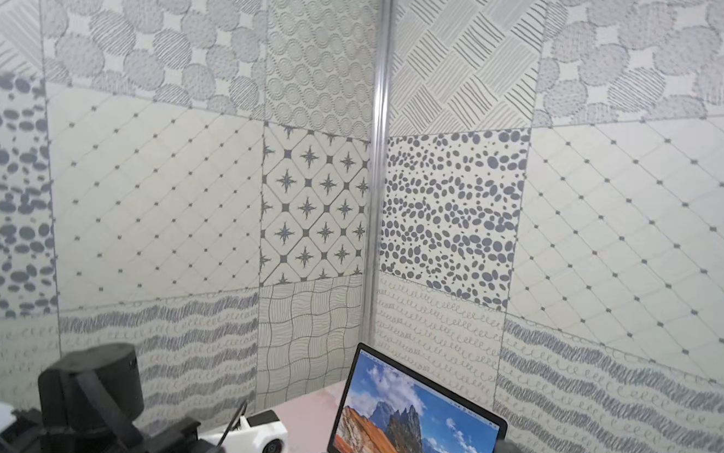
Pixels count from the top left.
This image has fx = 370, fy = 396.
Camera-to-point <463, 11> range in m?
Approximately 0.803 m
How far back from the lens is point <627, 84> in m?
Approximately 0.582 m
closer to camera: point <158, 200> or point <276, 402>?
Point <158, 200>
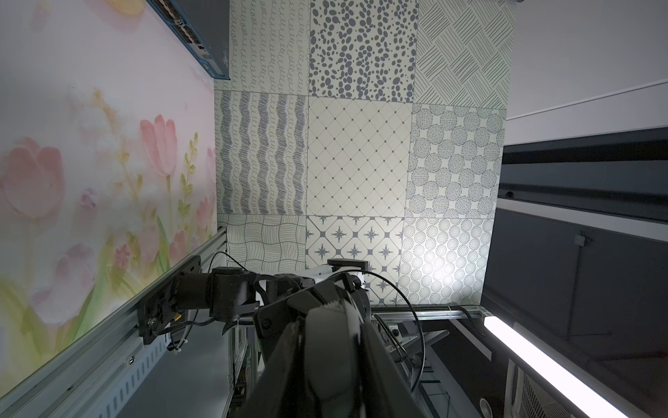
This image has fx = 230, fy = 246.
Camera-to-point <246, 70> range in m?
Approximately 0.718 m
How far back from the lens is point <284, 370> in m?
Approximately 0.071 m
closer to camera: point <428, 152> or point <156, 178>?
Point <156, 178>
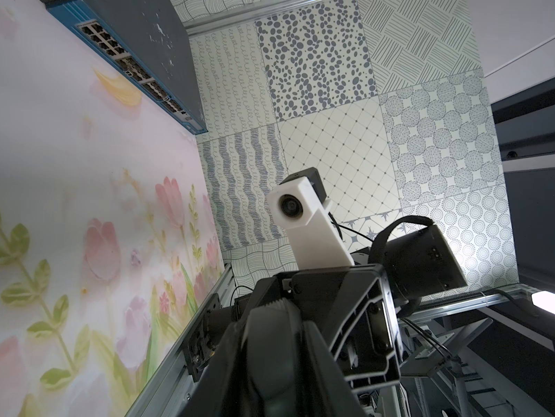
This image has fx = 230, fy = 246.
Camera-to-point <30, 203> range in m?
Approximately 0.196 m
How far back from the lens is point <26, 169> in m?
Approximately 0.197 m
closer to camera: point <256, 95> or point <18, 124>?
Point <18, 124>
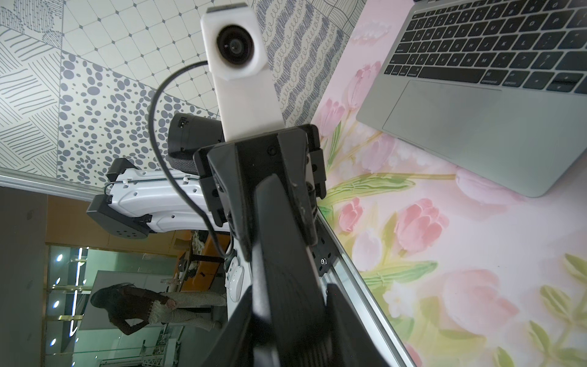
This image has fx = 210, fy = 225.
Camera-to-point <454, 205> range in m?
Approximately 0.259 m
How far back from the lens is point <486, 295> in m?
Approximately 0.215 m
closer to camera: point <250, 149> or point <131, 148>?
Point <250, 149>
